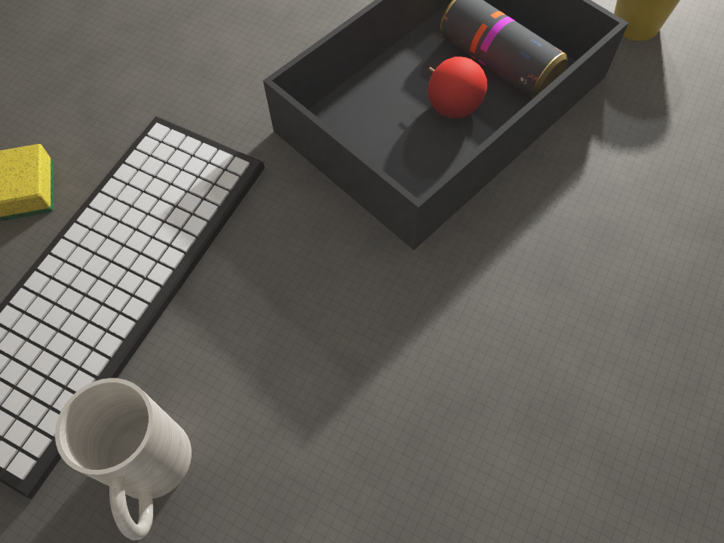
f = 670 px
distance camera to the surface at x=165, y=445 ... 482 millimetres
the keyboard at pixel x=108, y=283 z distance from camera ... 606 millimetres
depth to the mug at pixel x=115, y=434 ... 540 millimetres
